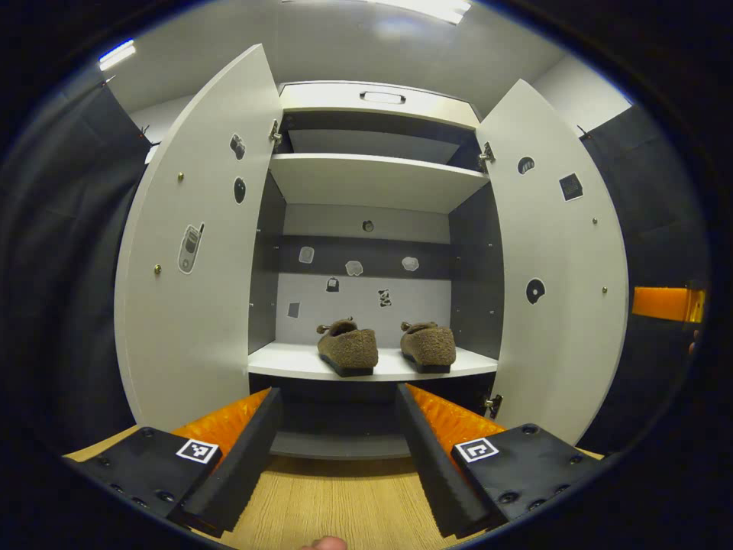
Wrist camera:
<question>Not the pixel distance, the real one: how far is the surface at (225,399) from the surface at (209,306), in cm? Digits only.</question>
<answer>15.9</answer>
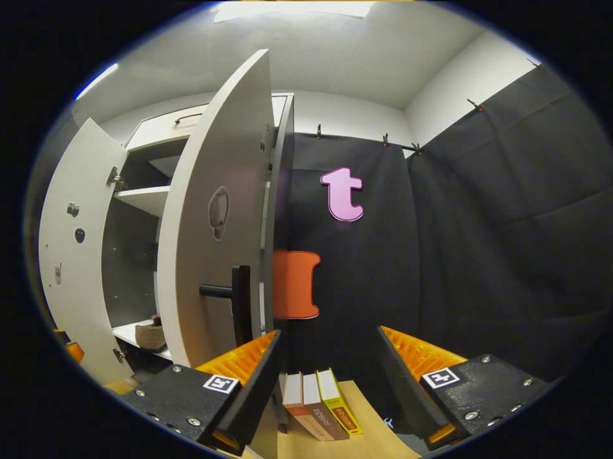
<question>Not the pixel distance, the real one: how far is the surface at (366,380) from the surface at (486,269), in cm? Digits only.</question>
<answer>70.9</answer>
